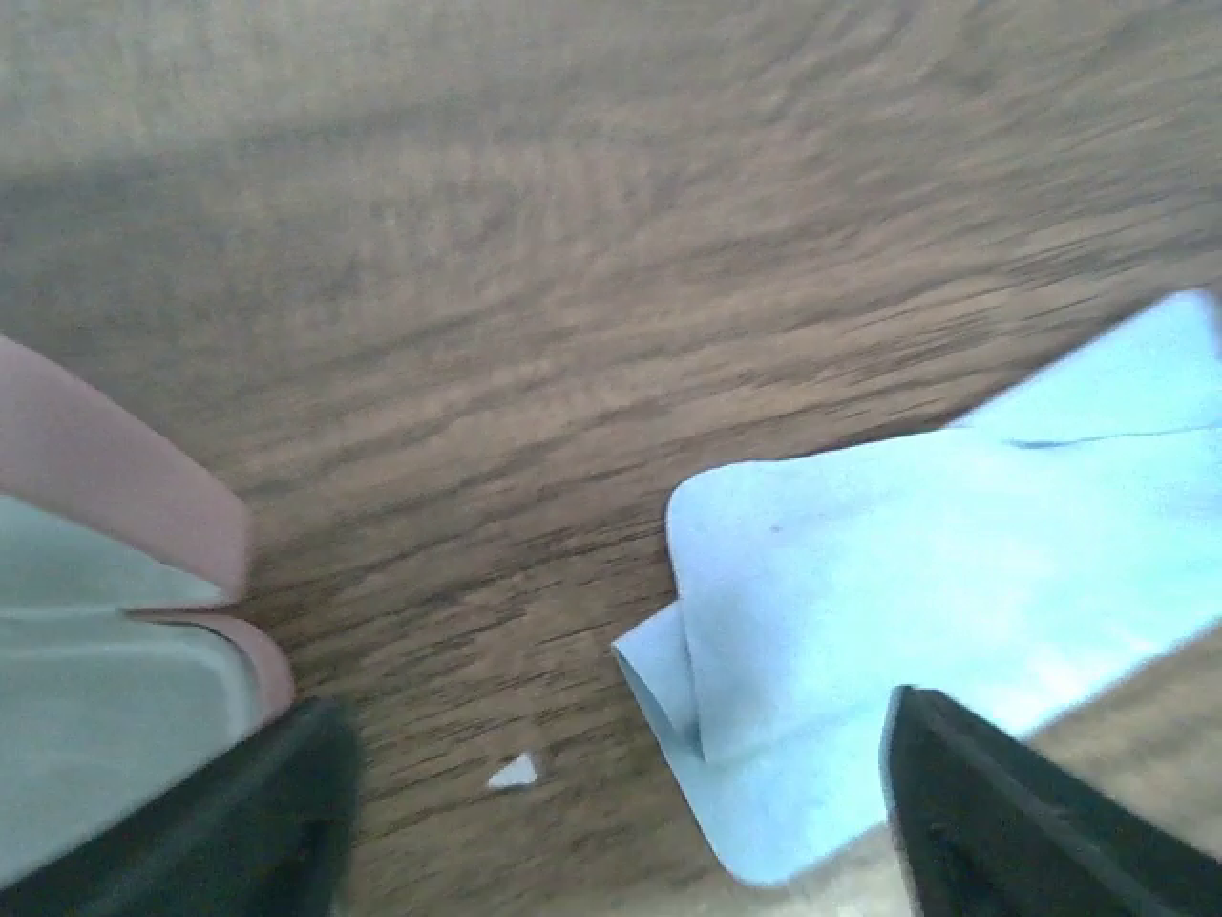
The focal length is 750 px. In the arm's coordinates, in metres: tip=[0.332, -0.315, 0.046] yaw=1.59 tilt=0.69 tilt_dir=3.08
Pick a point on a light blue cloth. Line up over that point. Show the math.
Light blue cloth: at (1003, 558)
Where the gripper would land: (608, 716)
Error right in the picture: about 0.070 m
Error up in the picture: about 0.027 m
Picture right, in the arm's axes = (cos(yaw), sin(yaw)) = (cos(1.59), sin(1.59)) = (-0.019, 1.000)
Picture up, in the arm's axes = (-sin(yaw), cos(yaw)) = (-1.000, -0.019)
Move = error right * picture right + error up * picture up = 0.070 * (-0.019, 1.000) + 0.027 * (-1.000, -0.019) = (-0.028, 0.069) m
Target = tip + move = (0.332, -0.315) + (-0.028, 0.069) = (0.304, -0.246) m
Length of the move = sqrt((-0.028)^2 + 0.069^2) = 0.074 m
Lined up before the move (within 0.02 m)? 0.074 >= 0.02, so no
